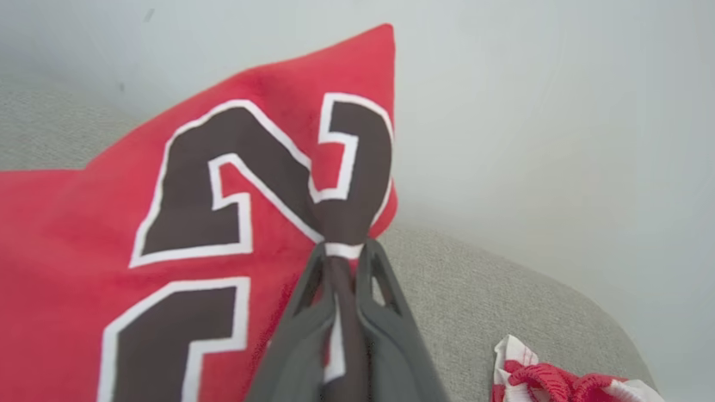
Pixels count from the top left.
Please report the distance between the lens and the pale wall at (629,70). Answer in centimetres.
about 38.3 cm
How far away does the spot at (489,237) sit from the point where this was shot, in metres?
about 0.507 m
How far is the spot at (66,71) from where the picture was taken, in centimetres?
about 46.3 cm
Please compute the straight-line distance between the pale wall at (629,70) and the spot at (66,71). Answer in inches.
about 22.1 in
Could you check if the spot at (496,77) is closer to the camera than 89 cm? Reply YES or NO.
YES
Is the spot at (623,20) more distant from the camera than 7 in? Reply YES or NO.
YES
